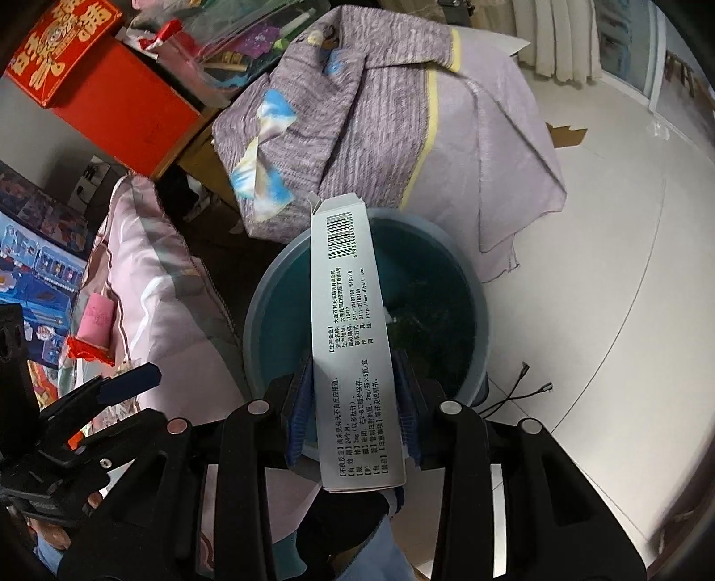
The scene depth at the point at (432, 512) is 0.463 metres.
A string stretched from the point at (328, 389) to the point at (432, 512) would measure 0.635 metres.
Measured in 3D, the distance from the point at (228, 315) to the point at (576, 401) is 0.691 metres.
